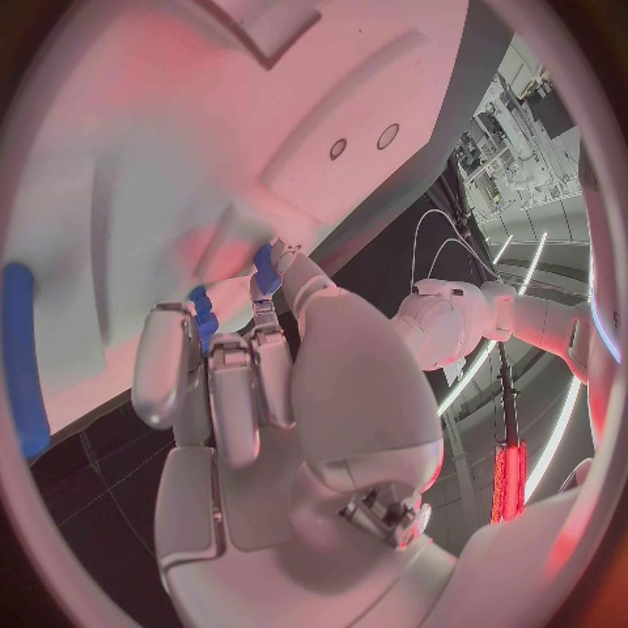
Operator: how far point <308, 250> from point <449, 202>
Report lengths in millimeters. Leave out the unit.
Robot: 713
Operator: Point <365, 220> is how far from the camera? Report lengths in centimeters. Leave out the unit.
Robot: 30.5
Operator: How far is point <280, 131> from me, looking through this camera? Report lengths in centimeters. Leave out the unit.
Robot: 6.5
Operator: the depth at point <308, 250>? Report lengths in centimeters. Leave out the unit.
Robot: 22.3
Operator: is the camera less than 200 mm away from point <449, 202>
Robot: no
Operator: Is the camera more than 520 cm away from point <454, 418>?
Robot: no
